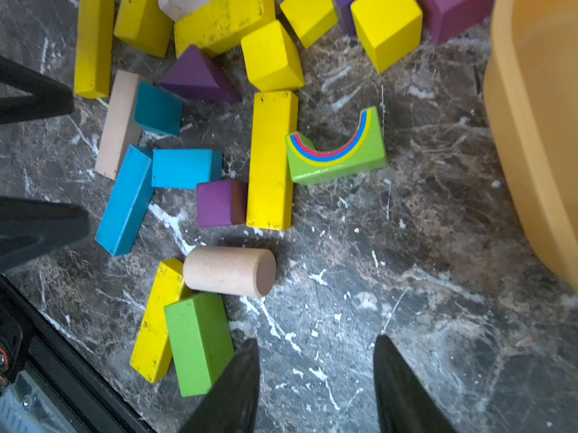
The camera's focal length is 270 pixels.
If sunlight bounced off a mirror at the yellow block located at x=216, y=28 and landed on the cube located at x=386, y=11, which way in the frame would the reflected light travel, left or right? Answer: right
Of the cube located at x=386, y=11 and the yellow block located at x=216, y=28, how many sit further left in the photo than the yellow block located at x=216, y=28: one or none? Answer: none
